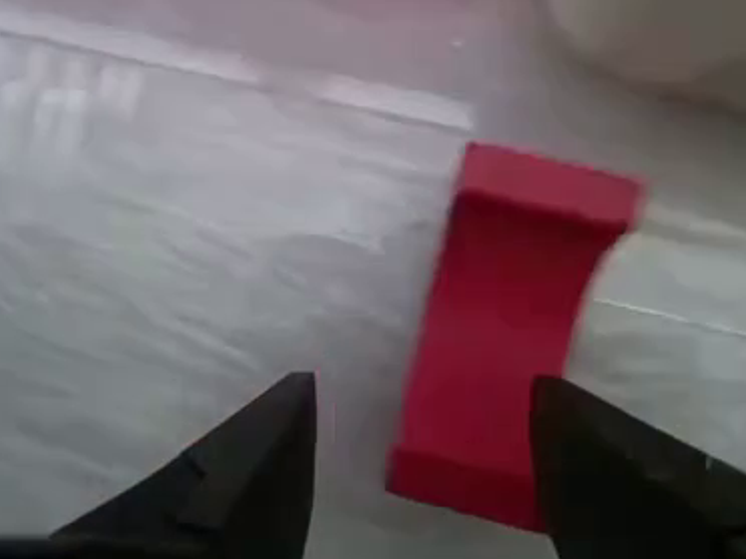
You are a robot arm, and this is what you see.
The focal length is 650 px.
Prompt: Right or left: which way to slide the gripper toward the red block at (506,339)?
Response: Right.

